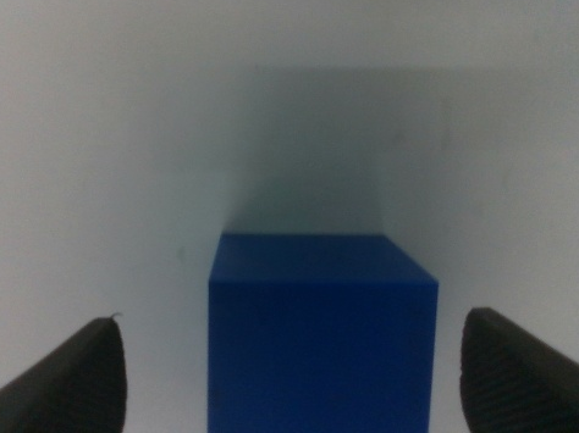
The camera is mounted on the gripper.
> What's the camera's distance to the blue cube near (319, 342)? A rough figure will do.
0.12 metres
